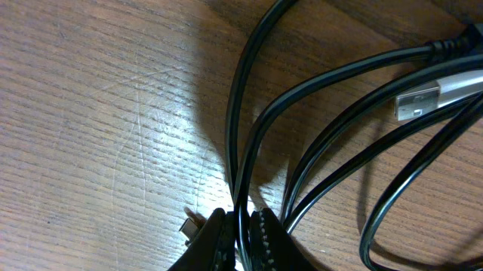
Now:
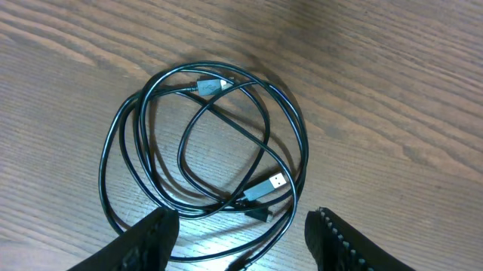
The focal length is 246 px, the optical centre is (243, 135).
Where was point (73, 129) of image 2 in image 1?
out of view
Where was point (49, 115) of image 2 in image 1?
out of view
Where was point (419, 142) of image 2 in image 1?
out of view
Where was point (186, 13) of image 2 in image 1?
out of view
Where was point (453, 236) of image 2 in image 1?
out of view
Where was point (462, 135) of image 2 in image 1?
out of view
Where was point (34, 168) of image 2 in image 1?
out of view
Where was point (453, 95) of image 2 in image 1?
out of view
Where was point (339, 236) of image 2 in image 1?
on the gripper
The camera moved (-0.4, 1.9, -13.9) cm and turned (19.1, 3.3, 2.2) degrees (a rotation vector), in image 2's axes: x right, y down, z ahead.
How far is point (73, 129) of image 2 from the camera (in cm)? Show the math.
Same point in image 1: out of view, so can't triangulate
Depth ≈ 22.5 cm
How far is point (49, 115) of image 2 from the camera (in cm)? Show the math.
Same point in image 1: out of view, so can't triangulate
Depth ≈ 22.4 cm
